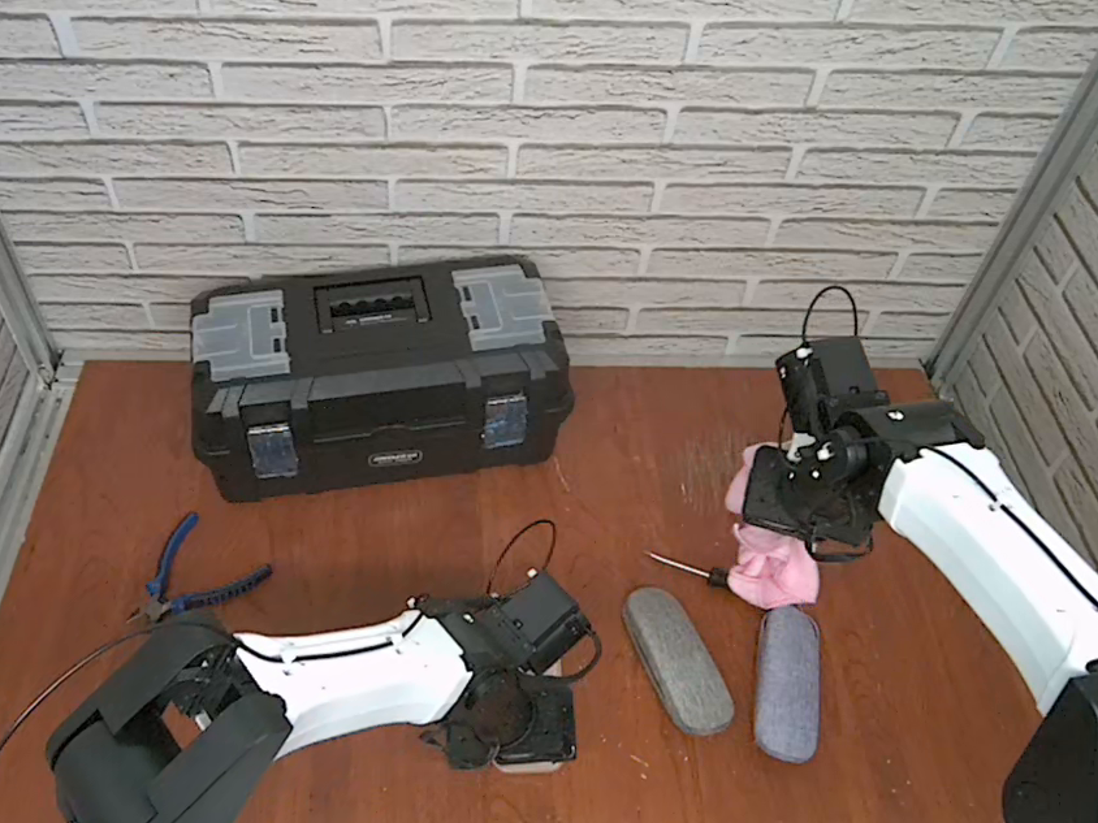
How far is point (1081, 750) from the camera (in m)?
0.458
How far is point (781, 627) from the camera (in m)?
0.951
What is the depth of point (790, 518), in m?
0.791
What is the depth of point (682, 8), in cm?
91.3
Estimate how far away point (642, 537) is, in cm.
106.2
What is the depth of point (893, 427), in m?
0.621
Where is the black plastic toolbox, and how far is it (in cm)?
(371, 376), 97.4 cm
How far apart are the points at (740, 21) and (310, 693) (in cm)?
77.9
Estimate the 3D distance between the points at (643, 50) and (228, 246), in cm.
52.4
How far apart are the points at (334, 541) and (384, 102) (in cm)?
47.7
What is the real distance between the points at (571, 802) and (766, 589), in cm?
26.9
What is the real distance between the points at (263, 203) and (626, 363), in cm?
50.2
